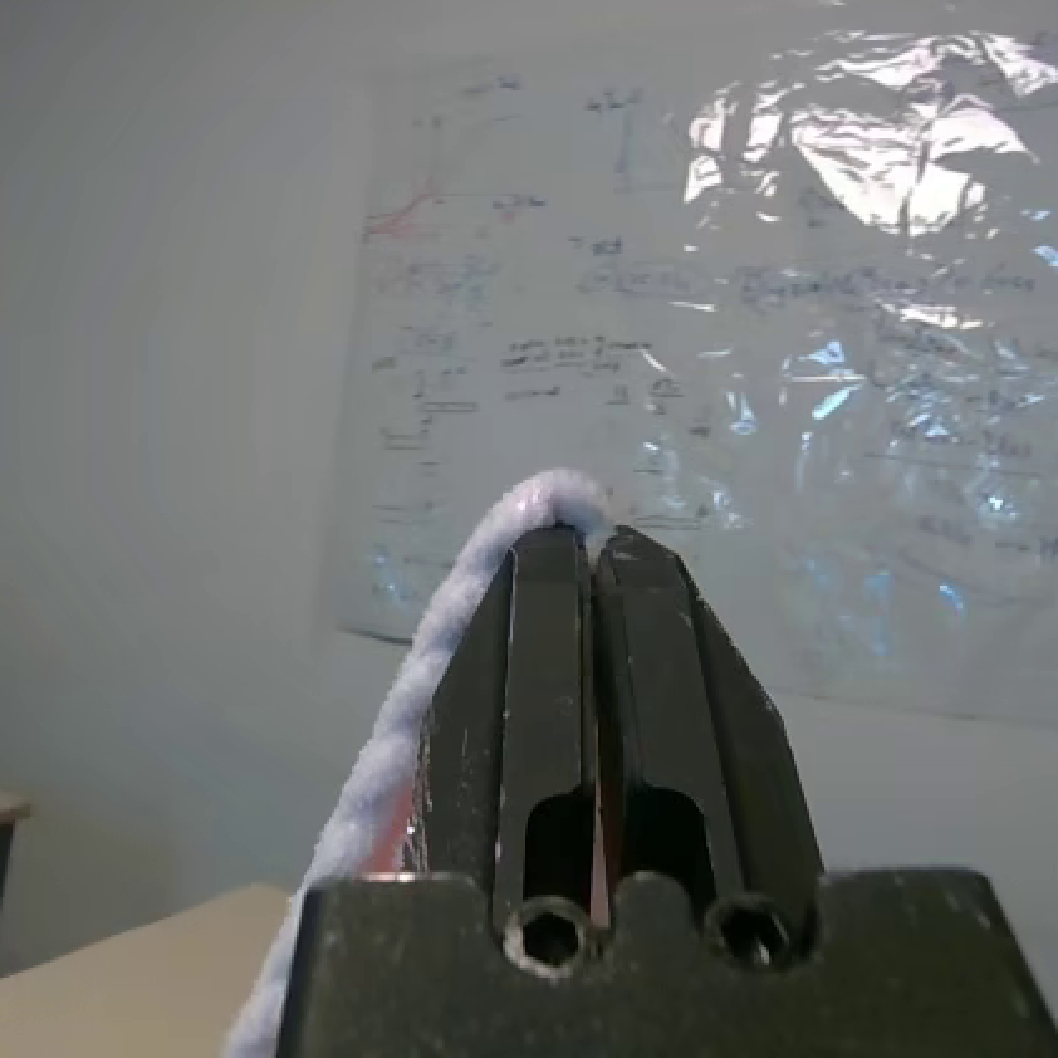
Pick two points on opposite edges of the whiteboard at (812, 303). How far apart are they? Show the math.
Real size ≈ 81.3 cm
Endpoints: (812, 1), (812, 692)
Size in pixels = 692 − 1 = 691 px
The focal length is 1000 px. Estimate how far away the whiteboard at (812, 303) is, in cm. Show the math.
Depth = focal length × real size ÷ size in pixels = 1000 × 81.3 ÷ 691 = 117.7 cm
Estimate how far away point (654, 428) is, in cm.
121.8
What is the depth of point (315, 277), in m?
1.479
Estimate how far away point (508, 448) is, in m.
1.304
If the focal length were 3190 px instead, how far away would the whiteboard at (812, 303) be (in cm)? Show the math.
Depth = focal length × real size ÷ size in pixels = 3190 × 81.3 ÷ 691 = 375.3 cm
